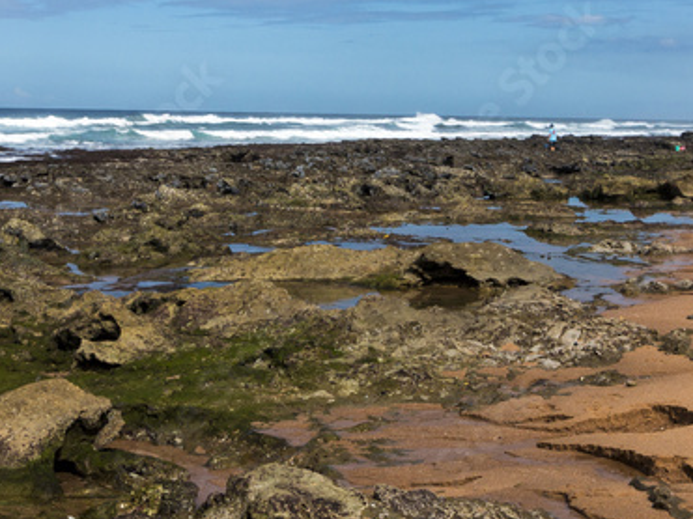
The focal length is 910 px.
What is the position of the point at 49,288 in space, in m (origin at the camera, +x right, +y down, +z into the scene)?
(-4.10, 0.39, 12.42)

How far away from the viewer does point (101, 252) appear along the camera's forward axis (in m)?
17.1

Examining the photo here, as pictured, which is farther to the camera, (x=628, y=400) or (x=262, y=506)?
(x=628, y=400)

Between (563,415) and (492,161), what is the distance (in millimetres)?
31215

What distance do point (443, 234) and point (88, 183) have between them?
43.0ft

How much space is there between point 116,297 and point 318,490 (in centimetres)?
796

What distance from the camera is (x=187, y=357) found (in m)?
10.6

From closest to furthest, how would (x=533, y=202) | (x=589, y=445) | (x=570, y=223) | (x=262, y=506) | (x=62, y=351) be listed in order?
1. (x=262, y=506)
2. (x=589, y=445)
3. (x=62, y=351)
4. (x=570, y=223)
5. (x=533, y=202)

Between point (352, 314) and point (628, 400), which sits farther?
point (352, 314)

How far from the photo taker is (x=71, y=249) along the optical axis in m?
17.8

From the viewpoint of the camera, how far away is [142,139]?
58168 mm

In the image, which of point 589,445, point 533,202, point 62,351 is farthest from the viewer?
point 533,202

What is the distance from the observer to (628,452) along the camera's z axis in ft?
24.4

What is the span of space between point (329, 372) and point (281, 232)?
10253mm

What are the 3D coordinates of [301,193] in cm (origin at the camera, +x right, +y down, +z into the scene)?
(-137, -198, 2674)

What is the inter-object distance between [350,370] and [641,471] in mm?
3787

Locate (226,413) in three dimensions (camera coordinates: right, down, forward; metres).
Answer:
(-1.20, 1.49, 9.11)

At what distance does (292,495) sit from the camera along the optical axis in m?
6.37

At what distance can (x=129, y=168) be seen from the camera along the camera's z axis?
106ft

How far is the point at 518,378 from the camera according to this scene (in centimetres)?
982

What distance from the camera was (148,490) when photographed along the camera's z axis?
23.2 feet

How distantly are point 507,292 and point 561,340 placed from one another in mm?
2678
